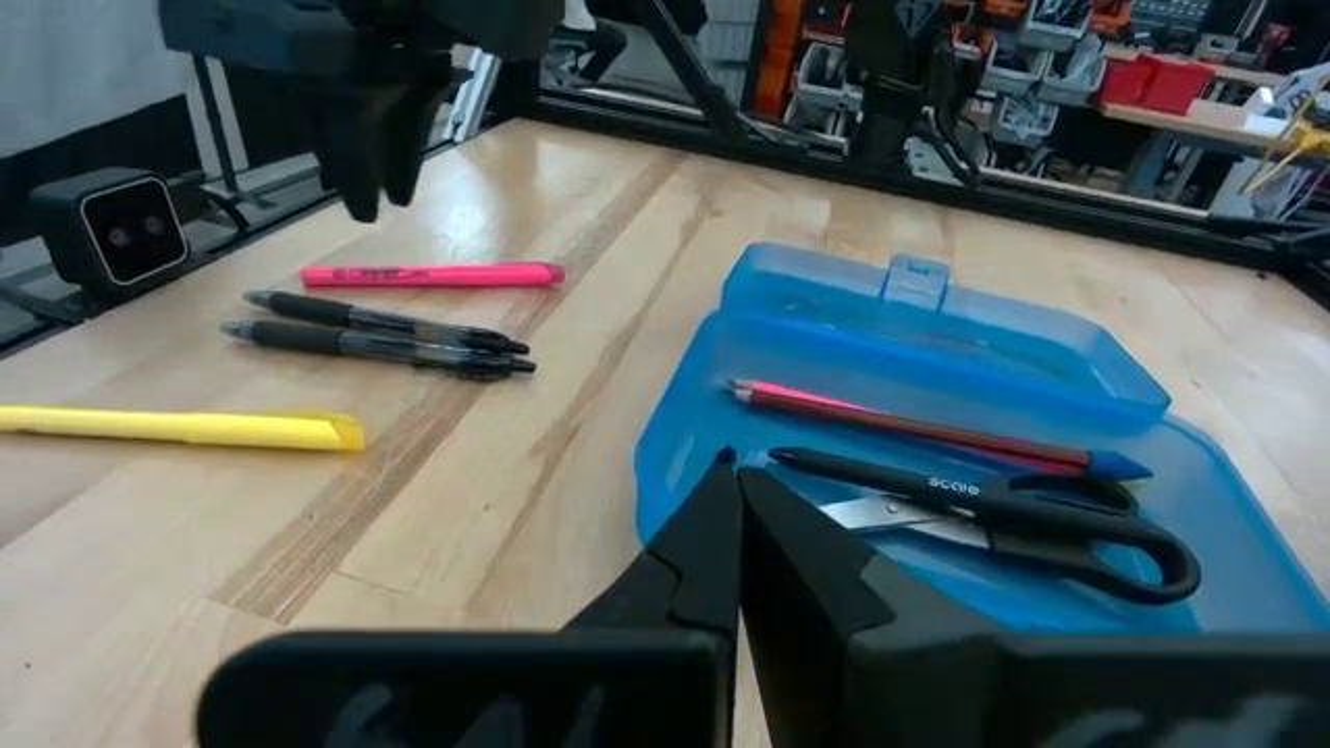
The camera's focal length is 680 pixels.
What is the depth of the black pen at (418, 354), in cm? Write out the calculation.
True size ≈ 14.0 cm
Endpoints: (223, 325), (531, 371)
Apparent size = √((531 − 223)² + (371 − 325)²) = 311 px
Depth = focal length × true size ÷ apparent size = 680 × 14.0 ÷ 311 = 30.6 cm
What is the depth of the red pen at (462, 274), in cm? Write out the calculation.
True size ≈ 13.6 cm
Endpoints: (302, 274), (564, 274)
Apparent size = 564 − 302 = 262 px
Depth = focal length × true size ÷ apparent size = 680 × 13.6 ÷ 262 = 35.3 cm
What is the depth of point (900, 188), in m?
0.618
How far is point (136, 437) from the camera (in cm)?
24.4
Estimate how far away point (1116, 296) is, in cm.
49.5
